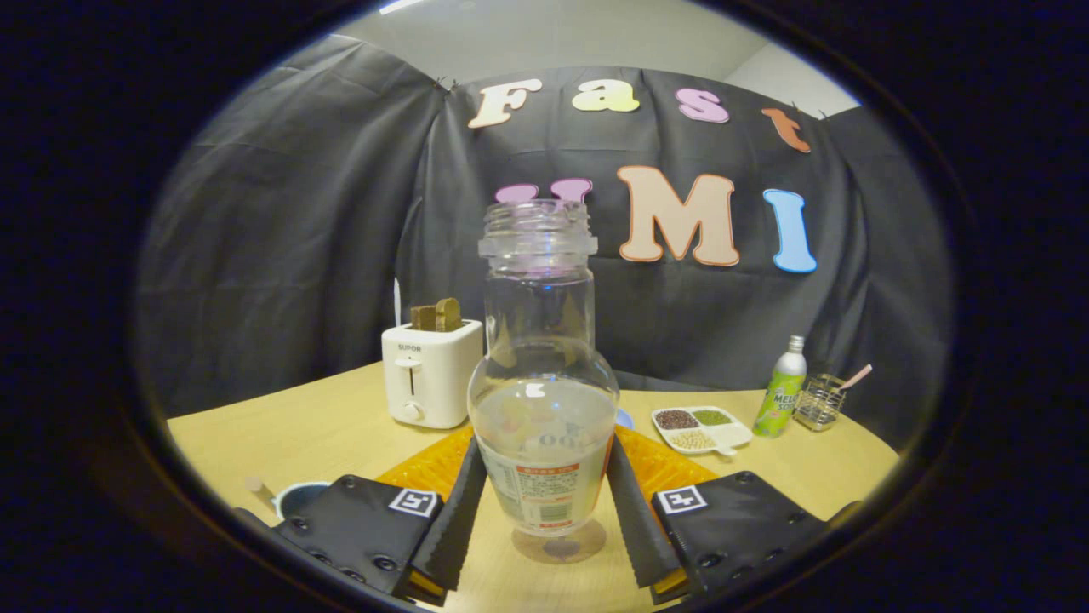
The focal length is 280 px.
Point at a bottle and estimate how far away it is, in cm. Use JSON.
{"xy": [542, 386], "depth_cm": 9.6}
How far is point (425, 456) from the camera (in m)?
0.10
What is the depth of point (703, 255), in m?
0.67
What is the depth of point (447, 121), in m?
0.86
